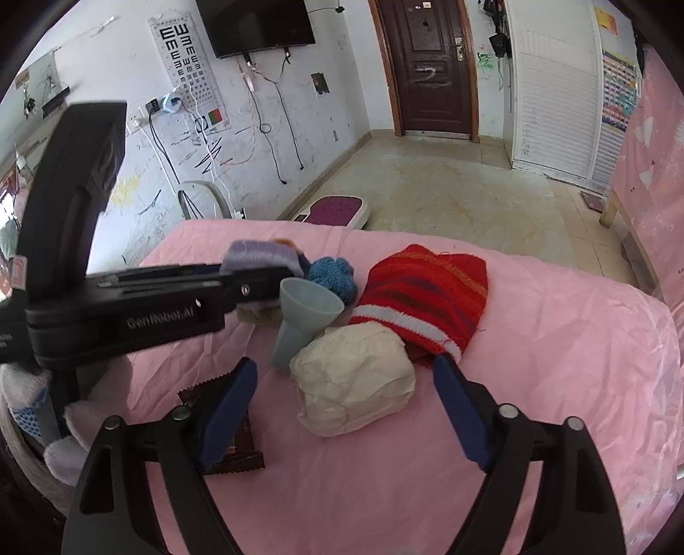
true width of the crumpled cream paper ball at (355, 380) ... 5.2 centimeters.
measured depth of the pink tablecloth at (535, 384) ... 10.2 centimeters.
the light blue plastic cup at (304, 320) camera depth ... 12.7 centimeters.
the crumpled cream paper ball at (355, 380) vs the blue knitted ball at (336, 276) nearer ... The crumpled cream paper ball.
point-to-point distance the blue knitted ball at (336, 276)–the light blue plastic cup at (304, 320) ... 3.7 centimeters.
